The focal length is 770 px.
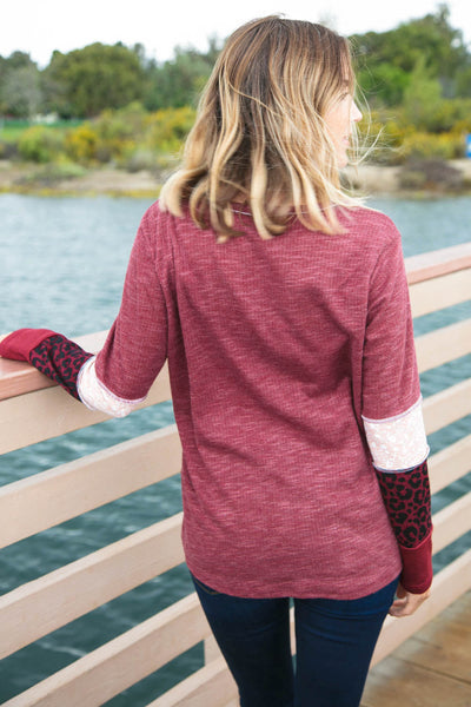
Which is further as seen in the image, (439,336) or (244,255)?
(439,336)

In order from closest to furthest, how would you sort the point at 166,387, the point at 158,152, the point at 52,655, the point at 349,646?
the point at 349,646 → the point at 166,387 → the point at 52,655 → the point at 158,152

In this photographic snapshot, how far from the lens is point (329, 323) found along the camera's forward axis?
0.74 meters

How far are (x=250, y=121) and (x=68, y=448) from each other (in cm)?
231

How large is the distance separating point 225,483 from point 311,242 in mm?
267

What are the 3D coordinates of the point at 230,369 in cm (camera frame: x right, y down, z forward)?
(-1, 2, 78)

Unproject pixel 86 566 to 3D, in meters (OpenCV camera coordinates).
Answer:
(-0.22, 0.31, 1.12)

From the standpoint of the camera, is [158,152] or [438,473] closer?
[438,473]

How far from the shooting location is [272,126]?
726mm

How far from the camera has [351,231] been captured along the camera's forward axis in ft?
2.36

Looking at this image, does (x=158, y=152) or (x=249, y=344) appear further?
(x=158, y=152)

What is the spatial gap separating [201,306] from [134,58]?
110 ft

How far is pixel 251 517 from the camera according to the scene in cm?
80

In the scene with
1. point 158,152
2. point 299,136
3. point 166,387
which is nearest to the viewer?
point 299,136

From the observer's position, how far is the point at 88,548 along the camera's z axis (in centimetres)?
381

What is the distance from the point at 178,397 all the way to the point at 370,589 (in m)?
0.29

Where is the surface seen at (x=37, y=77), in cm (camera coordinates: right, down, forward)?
(-591, -822, 2294)

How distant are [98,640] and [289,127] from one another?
2.90 meters

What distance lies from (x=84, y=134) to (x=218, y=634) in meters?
31.0

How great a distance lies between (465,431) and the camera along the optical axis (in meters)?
6.14

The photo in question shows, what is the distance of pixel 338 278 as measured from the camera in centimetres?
72

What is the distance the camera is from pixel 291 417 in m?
0.78

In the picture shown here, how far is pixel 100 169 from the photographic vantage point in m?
30.1
